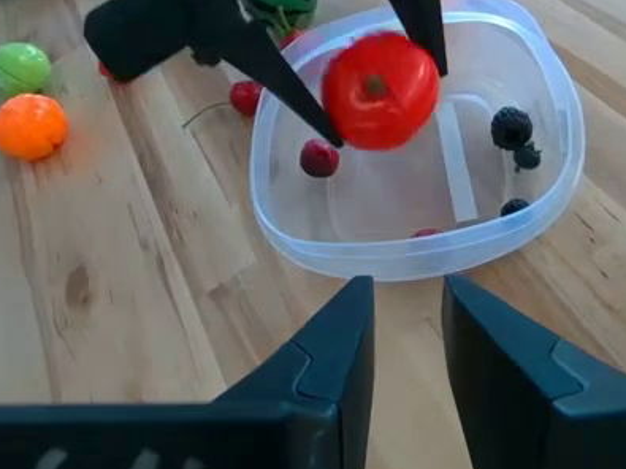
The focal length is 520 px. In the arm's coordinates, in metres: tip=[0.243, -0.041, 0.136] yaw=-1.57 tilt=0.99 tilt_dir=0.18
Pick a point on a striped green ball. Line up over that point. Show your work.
Striped green ball: at (279, 3)
Spot straight below the gripper: (482, 437)
Offset right in the picture ≈ -0.106 m
Offset up in the picture ≈ 0.291 m
Picture right, in the arm's axes = (cos(yaw), sin(yaw)) = (cos(-1.57), sin(-1.57)) = (0.001, -1.000)
Picture up, in the arm's axes = (-sin(yaw), cos(yaw)) = (1.000, 0.001)
Move = offset right · picture right + offset up · picture up = -0.106 · (0.001, -1.000) + 0.291 · (1.000, 0.001) = (0.291, 0.106) m
Goal = tip + move = (0.243, -0.041) + (0.291, 0.106) = (0.534, 0.065) m
Distance to move = √(0.291² + 0.106²) = 0.310 m
Already lined up (within 0.02 m)? 0.310 ≥ 0.02, so no
